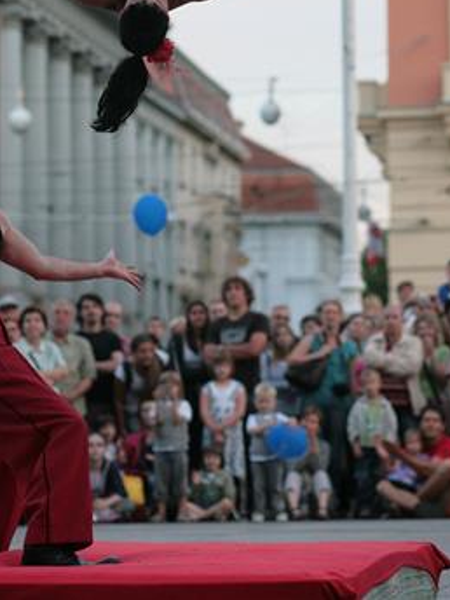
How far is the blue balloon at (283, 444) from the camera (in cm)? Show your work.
Endpoints: (265, 442), (308, 442)
Real size ≈ 36.8 cm
Size in the image = 308 − 265 = 43 px
Focal length ≈ 2180 px
Distance = focal length × real size / size in the image = 2180 × 36.8 / 43 = 1865.7 cm
